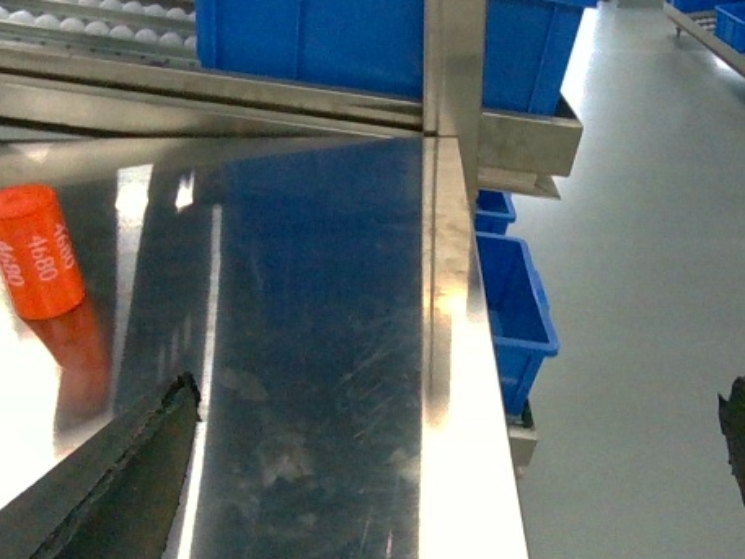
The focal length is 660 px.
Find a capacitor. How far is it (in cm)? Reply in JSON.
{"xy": [33, 253], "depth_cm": 42.2}
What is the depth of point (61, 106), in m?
0.744
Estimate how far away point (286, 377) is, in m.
0.400
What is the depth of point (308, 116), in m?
0.774
